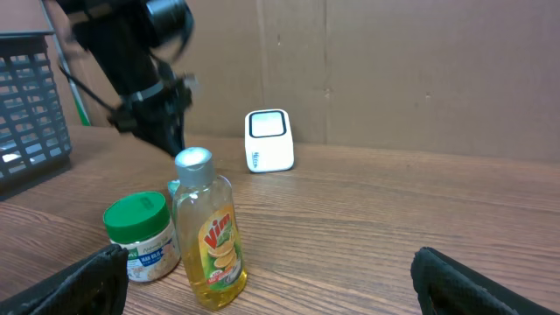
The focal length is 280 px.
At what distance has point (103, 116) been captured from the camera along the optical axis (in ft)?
3.163

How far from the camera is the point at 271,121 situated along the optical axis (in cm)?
57.1

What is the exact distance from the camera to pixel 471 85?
0.496 m

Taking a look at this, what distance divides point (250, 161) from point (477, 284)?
47.6 centimetres

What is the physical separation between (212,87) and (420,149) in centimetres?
49.8

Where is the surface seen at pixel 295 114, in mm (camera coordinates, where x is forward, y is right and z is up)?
(648, 41, 96)

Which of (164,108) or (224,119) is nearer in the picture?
(164,108)

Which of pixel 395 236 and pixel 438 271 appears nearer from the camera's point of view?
pixel 438 271

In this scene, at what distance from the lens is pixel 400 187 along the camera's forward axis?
0.464 m

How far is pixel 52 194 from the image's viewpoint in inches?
20.79

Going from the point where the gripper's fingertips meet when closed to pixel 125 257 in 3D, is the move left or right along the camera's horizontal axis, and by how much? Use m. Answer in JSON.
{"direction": "left", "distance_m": 0.052}

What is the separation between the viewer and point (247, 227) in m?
0.402

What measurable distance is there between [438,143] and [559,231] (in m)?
0.242

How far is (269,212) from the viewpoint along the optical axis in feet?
1.415

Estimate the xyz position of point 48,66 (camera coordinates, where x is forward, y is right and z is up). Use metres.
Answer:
(0.549, -0.447, 0.175)

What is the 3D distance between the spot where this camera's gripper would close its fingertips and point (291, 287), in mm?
236

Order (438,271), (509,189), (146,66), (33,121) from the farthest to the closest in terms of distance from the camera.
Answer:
(33,121)
(509,189)
(146,66)
(438,271)

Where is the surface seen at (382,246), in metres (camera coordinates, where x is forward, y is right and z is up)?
(0.349, 0.130, -0.111)

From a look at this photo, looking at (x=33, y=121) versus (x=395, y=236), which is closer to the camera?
(x=395, y=236)

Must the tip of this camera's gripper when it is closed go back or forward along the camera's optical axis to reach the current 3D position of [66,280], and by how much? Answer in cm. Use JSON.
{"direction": "back", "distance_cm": 2.7}

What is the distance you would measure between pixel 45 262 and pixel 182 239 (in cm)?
24.8

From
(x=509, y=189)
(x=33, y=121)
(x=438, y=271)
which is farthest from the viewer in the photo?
(x=33, y=121)

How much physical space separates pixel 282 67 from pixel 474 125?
391 millimetres

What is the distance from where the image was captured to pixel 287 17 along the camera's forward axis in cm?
56.7

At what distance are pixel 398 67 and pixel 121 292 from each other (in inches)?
22.03

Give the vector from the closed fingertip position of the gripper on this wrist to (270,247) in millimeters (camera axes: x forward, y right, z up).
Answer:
(268, -8, -81)

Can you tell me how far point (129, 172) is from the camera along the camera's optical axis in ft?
1.935
